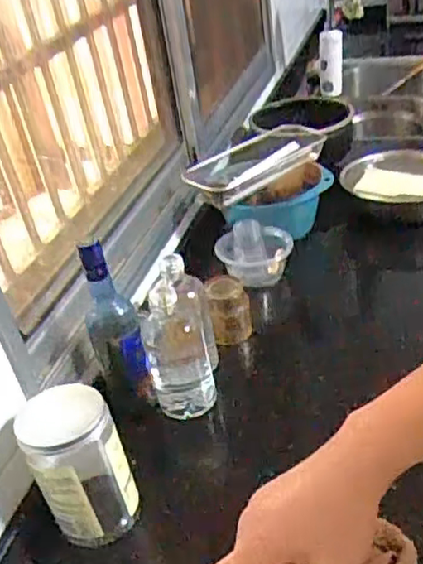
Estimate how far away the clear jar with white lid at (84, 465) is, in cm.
74.6
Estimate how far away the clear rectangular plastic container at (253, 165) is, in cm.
127.7
